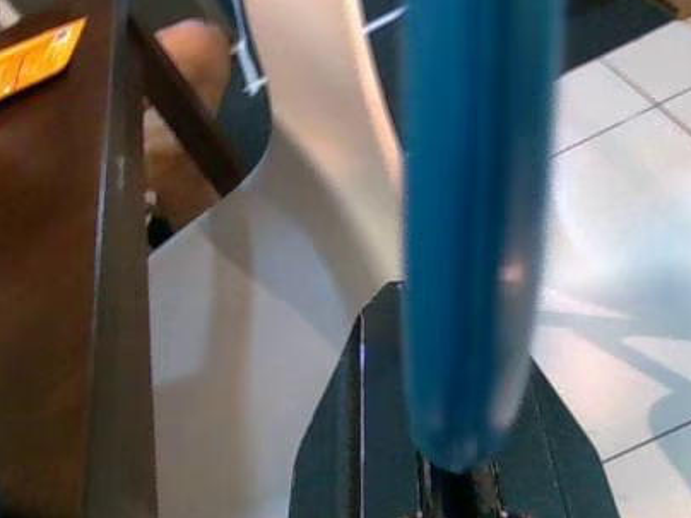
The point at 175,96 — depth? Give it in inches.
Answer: Close to 30.6 in.
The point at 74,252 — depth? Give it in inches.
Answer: Close to 14.1 in.
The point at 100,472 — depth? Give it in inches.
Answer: Close to 10.2 in.
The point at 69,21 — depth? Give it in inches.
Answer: Close to 26.3 in.
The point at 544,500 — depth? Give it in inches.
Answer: Close to 2.7 in.
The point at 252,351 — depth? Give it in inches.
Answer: Close to 25.3 in.
